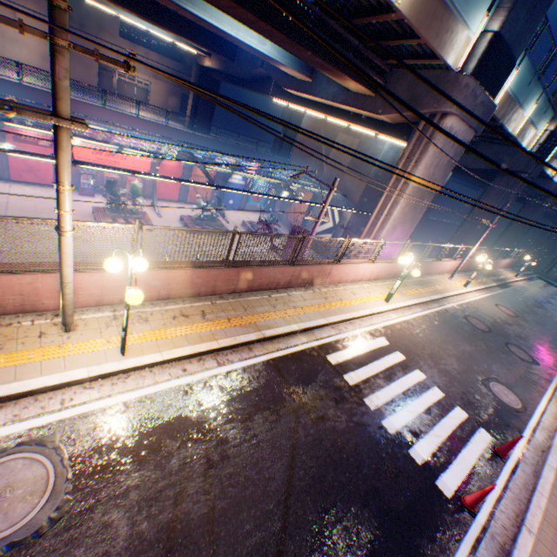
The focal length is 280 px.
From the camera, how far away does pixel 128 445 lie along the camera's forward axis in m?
4.75

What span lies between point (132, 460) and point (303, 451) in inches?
124

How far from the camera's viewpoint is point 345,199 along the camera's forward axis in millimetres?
26844

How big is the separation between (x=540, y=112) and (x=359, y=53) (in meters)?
14.9

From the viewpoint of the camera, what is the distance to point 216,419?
563 cm

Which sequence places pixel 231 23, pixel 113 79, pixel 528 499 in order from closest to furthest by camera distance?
pixel 528 499 → pixel 231 23 → pixel 113 79

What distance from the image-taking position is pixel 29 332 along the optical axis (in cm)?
562

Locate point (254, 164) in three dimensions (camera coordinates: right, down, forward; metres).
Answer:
(-2.23, -10.65, 25.91)

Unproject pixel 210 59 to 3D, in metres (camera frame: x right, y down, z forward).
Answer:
(-6.99, -22.40, 28.50)

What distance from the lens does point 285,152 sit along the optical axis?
44.3 metres

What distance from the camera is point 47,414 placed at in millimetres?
4723

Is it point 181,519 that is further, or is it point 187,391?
point 187,391

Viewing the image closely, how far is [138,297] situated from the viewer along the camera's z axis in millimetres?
4754

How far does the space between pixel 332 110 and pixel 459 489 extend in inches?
797

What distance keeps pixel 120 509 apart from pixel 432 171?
1690cm

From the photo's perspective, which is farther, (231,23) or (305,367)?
(231,23)

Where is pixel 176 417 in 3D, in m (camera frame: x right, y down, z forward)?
(-1.99, 2.70, 5.41)

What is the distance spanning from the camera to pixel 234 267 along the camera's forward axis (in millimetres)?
8312

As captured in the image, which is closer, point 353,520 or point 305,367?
point 353,520

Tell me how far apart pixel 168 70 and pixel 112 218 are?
31083mm

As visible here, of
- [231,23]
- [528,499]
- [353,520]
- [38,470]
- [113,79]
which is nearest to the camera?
[38,470]

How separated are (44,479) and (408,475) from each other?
6.67 metres

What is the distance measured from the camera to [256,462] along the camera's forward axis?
17.1 feet
